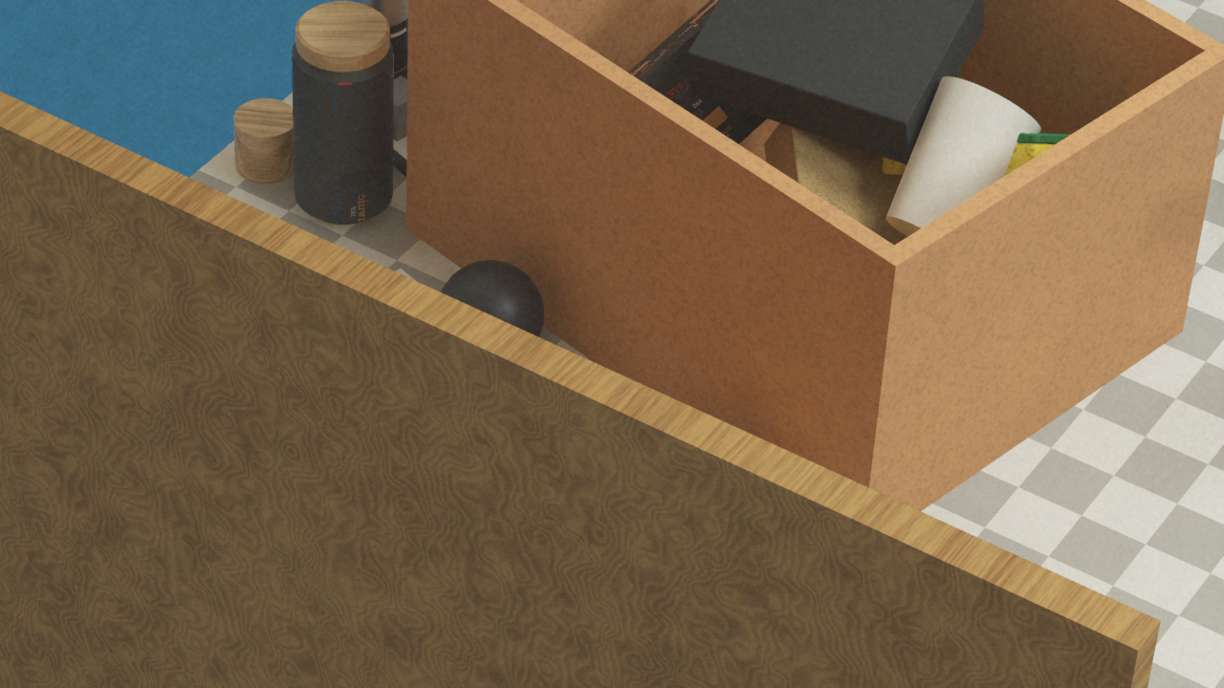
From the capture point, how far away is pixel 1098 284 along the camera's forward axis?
7.355 ft

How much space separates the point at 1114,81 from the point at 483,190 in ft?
1.29

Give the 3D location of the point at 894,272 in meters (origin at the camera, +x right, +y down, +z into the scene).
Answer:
(0.156, -0.039, 2.056)

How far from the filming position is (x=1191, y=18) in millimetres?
2617

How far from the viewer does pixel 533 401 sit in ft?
5.20

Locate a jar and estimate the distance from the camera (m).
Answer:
(342, 112), 2.338 m

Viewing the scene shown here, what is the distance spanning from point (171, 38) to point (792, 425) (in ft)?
6.03

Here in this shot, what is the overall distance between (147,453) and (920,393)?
0.55m

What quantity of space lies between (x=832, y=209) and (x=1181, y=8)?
2.056ft

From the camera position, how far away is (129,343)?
1722 mm

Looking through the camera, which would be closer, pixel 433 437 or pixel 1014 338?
pixel 433 437

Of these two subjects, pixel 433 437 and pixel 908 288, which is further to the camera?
pixel 908 288

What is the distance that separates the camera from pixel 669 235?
2.19m

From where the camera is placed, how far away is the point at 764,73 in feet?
7.41

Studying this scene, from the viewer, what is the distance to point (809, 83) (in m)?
2.25

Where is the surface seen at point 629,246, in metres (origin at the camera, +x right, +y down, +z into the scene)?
(0.011, -0.059, 2.230)

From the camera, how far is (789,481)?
1.53 m
